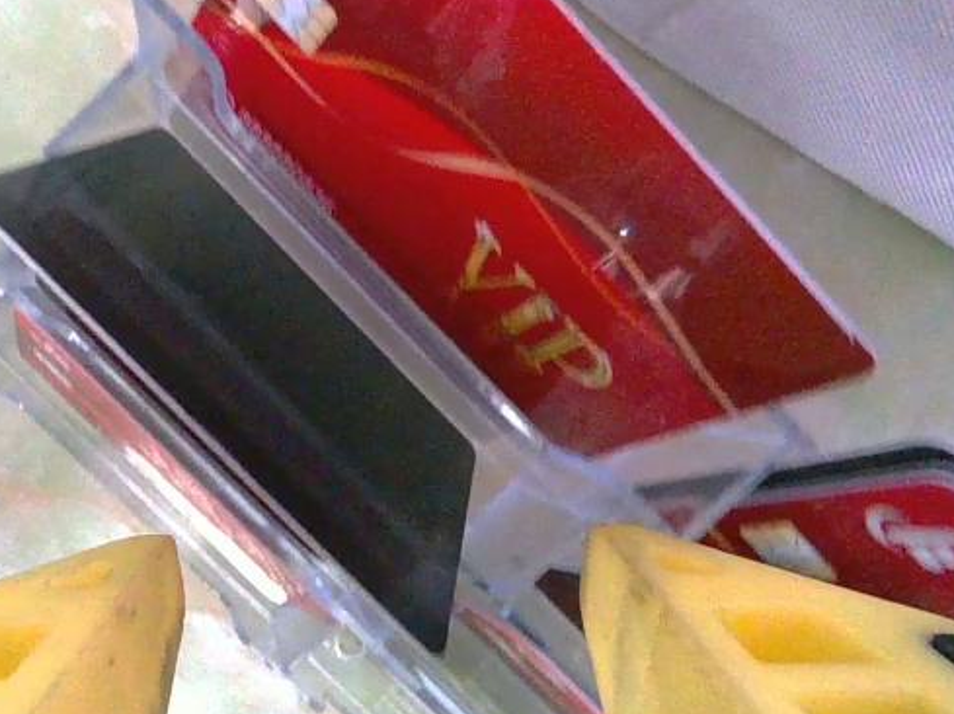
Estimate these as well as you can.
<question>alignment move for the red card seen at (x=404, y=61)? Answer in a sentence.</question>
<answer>Slide 0.00 metres to the right and 0.06 metres up.</answer>
